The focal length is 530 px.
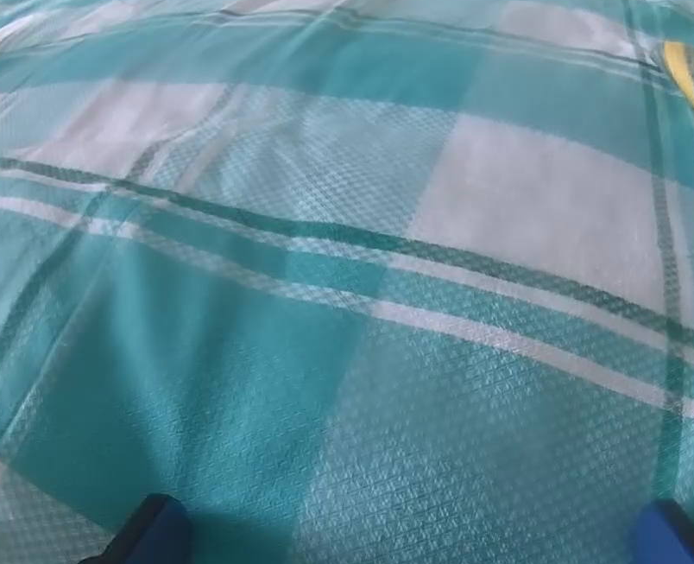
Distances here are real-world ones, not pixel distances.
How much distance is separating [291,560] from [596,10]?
0.361m

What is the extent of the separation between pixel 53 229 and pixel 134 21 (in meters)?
0.250

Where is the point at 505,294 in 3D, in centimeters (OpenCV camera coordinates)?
(3.7, 0.3, 12.0)

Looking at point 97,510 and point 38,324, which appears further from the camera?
point 38,324

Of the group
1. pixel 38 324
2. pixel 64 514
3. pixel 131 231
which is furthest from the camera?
pixel 131 231

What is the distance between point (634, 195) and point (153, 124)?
0.574 ft

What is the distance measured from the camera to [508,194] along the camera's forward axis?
148mm

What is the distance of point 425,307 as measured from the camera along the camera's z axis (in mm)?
118

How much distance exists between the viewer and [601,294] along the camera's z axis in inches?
4.67

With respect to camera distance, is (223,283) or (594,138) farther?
(594,138)

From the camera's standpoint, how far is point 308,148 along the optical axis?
0.169 m

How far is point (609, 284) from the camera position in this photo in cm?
12.1

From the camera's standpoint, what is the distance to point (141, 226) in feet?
0.476

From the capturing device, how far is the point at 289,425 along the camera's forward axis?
0.322 ft

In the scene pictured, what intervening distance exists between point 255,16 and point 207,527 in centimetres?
28.6

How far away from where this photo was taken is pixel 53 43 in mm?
328

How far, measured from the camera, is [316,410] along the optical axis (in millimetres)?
100

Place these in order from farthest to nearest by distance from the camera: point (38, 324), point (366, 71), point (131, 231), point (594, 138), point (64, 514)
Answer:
1. point (366, 71)
2. point (594, 138)
3. point (131, 231)
4. point (38, 324)
5. point (64, 514)

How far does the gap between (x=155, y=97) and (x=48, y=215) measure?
0.083 m

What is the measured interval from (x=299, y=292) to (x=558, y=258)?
0.214 ft

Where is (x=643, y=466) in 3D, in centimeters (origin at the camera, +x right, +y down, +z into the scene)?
(5.7, 3.4, 8.6)

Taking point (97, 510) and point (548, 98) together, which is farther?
point (548, 98)

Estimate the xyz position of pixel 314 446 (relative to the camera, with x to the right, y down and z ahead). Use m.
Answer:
(-0.006, 0.030, 0.095)
